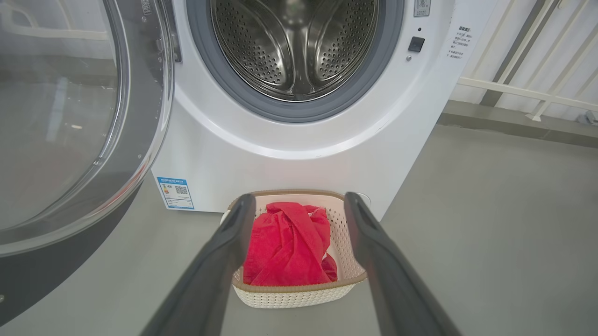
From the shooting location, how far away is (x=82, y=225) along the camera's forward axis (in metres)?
0.204

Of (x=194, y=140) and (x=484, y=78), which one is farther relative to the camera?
(x=484, y=78)

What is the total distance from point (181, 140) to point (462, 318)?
774 millimetres

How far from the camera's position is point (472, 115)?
52.89 inches

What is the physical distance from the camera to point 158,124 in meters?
0.279

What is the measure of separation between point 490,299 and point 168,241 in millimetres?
859

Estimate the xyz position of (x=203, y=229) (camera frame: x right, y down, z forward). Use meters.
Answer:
(-0.250, 0.134, 0.588)

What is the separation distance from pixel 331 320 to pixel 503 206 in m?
0.926

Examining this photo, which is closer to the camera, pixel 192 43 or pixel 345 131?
pixel 192 43

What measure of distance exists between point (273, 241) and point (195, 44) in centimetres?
38.7

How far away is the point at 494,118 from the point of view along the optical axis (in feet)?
4.367

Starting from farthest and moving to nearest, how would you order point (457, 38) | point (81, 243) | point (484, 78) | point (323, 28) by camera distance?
point (484, 78), point (323, 28), point (457, 38), point (81, 243)

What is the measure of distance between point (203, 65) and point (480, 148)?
1483mm

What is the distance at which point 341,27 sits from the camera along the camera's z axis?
2.095 feet

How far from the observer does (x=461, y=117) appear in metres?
1.335

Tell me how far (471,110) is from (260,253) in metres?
1.587

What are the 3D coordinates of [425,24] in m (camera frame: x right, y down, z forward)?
(0.205, -0.252, 0.356)

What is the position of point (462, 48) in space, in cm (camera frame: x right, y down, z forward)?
(26.6, -21.1, 35.5)

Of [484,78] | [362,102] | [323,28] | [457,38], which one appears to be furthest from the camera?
[484,78]

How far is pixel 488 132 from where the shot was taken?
1.426 metres

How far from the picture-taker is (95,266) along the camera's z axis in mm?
470

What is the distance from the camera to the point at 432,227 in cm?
75.4
